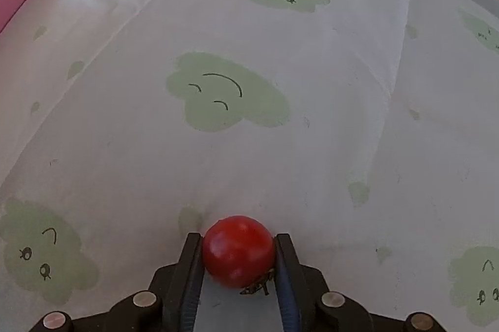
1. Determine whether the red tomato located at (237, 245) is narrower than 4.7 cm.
Yes.
